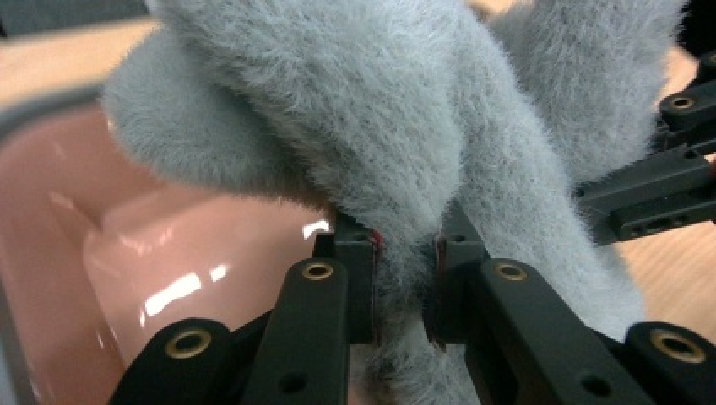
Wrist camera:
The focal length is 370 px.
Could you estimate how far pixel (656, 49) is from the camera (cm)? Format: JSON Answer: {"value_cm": 9.0}
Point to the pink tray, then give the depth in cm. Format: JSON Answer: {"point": [103, 253], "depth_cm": 21.4}
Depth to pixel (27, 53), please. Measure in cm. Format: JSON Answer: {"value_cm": 28.3}
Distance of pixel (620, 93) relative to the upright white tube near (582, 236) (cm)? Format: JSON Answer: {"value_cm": null}
